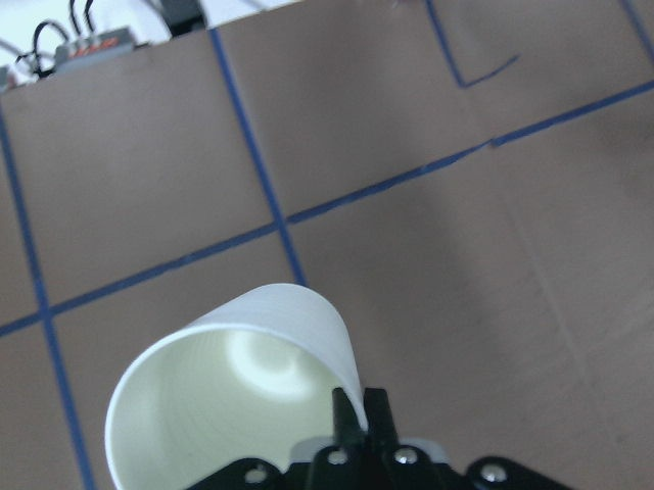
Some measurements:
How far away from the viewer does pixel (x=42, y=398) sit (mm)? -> The distance between the lens and pixel (x=42, y=398) is 452 mm.
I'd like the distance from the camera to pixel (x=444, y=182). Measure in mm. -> The range from the camera to pixel (x=444, y=182) is 483 mm.
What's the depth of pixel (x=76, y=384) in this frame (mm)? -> Seen from the camera, pixel (x=76, y=384) lies at a depth of 454 mm.
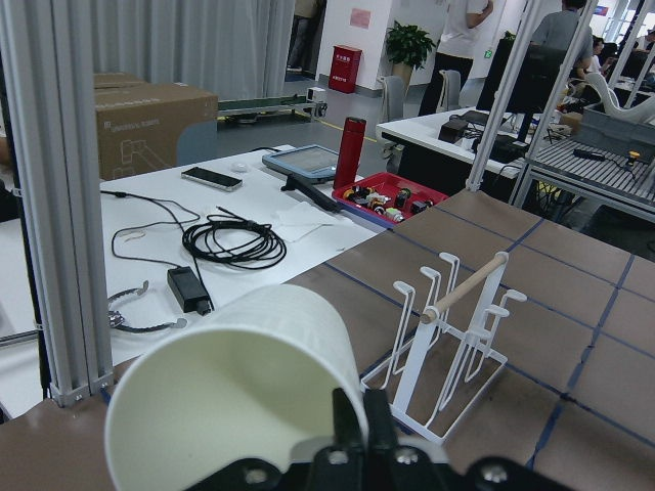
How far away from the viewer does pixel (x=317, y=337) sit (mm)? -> The distance between the lens and pixel (x=317, y=337) is 154 mm.
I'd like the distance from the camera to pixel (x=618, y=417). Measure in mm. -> The range from the camera to pixel (x=618, y=417) is 698 mm.
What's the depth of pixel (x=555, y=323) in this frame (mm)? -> Seen from the camera, pixel (x=555, y=323) lies at a depth of 889 mm.
